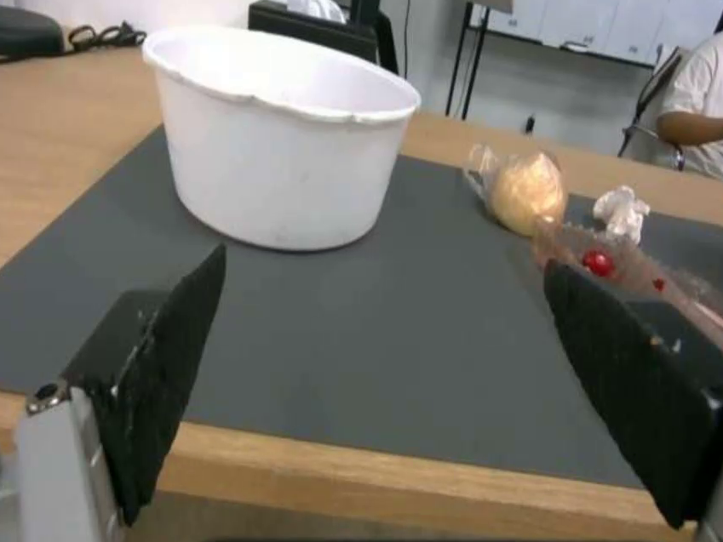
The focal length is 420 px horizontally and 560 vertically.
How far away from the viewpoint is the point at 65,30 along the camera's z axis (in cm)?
68.9

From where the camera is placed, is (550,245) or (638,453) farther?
(550,245)

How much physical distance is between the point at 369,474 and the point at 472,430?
65 mm

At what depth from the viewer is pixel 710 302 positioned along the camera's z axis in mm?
392

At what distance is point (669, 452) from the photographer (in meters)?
0.09

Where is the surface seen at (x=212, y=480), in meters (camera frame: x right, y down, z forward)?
(-0.073, 0.077, 0.200)

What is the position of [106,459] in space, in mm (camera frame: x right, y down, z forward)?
(-47, 26, 75)

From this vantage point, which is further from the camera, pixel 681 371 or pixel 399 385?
pixel 399 385

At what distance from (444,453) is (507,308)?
139mm

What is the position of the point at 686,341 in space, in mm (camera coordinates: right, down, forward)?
(69, 11, 89)

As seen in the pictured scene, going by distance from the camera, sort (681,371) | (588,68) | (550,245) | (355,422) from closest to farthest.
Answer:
(681,371) → (355,422) → (550,245) → (588,68)

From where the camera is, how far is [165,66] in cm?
26.9

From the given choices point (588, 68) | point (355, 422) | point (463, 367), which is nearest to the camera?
point (355, 422)

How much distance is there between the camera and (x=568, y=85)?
9.838 ft

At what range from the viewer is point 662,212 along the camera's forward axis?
0.61 meters

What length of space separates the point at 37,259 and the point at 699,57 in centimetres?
239.1

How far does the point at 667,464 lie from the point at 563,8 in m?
3.12

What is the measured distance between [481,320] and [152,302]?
256 millimetres

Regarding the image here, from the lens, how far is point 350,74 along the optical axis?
1.412ft

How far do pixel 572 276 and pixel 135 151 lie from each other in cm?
40.4

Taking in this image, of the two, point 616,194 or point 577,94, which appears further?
point 577,94

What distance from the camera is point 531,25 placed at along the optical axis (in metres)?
2.67

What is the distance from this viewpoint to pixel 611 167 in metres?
0.75
